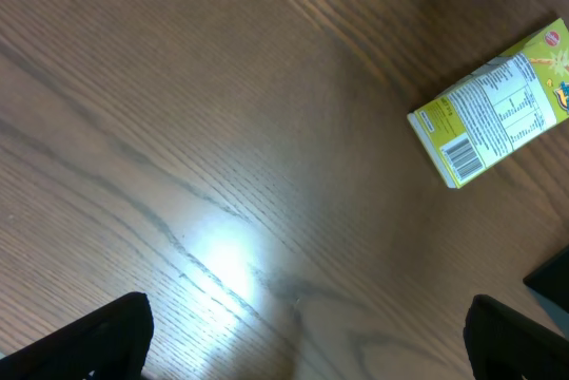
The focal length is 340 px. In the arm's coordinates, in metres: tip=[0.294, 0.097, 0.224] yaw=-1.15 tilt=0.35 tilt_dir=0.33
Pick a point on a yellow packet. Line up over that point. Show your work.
Yellow packet: pixel (531, 88)
Going straight down, the gripper lands at: (296, 198)
Offset right in the picture: about 0.198 m
Offset up in the picture: about 0.100 m
Picture right, in the arm's axes = (cos(yaw), sin(yaw)) = (cos(-1.15), sin(-1.15)) = (0.408, -0.913)
Picture up, in the arm's axes = (-sin(yaw), cos(yaw)) = (0.913, 0.408)
Move = offset right * picture right + offset up * picture up = 0.198 * (0.408, -0.913) + 0.100 * (0.913, 0.408) = (0.172, -0.140) m
Target = tip + move = (0.294, 0.097) + (0.172, -0.140) = (0.466, -0.043) m
Distance to move = sqrt(0.172^2 + (-0.140)^2) = 0.222 m
Lined up before the move (within 0.02 m)? 0.222 >= 0.02, so no
